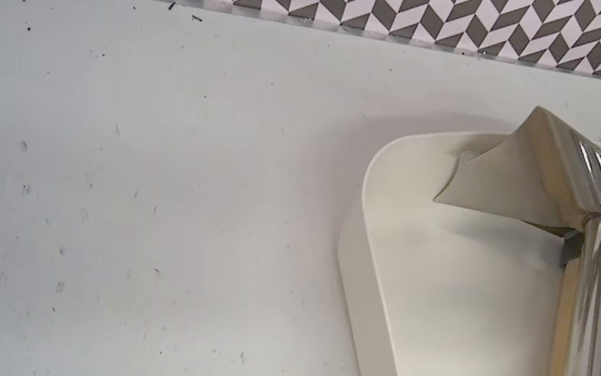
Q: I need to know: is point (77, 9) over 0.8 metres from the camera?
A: Nope
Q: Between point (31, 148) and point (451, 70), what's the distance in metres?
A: About 0.390 metres
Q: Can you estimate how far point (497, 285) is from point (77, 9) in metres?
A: About 0.401 metres
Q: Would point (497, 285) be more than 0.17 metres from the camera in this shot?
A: Yep
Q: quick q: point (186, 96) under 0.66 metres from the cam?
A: Yep
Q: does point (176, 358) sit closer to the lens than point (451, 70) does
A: Yep
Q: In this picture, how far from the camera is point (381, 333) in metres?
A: About 0.295 metres
